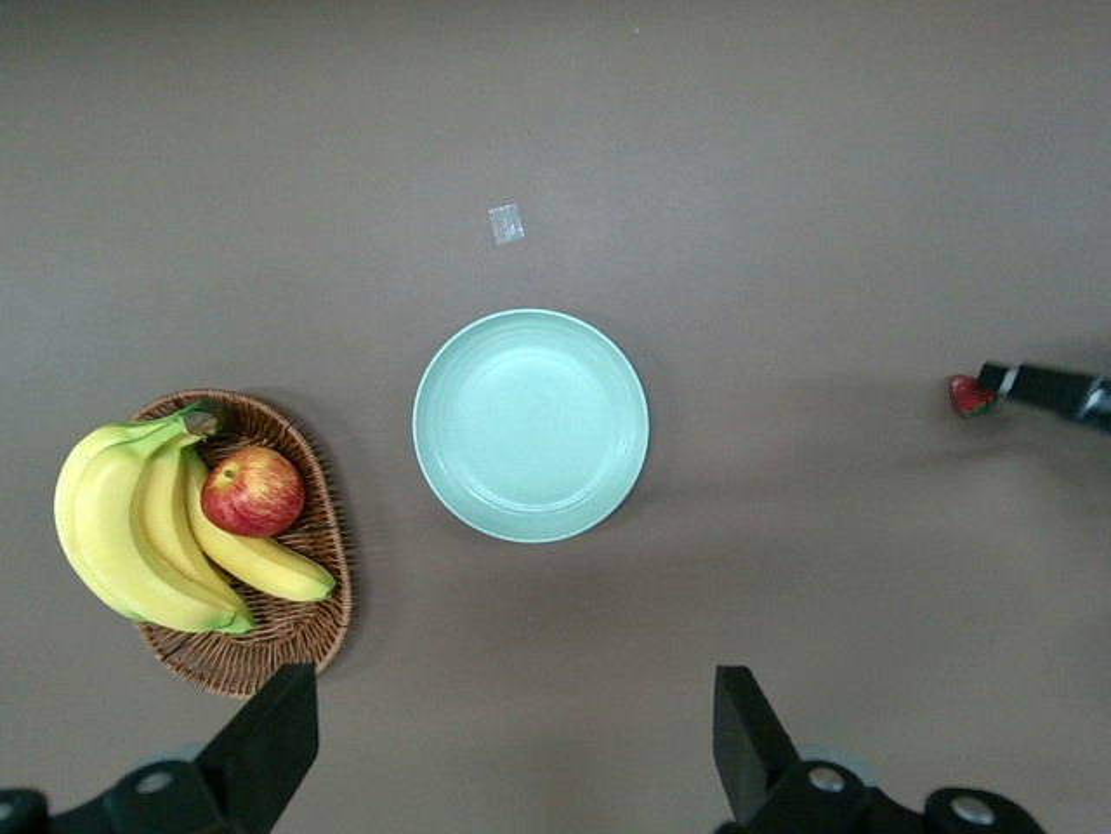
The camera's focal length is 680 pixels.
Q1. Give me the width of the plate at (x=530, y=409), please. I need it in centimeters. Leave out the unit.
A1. 19.9

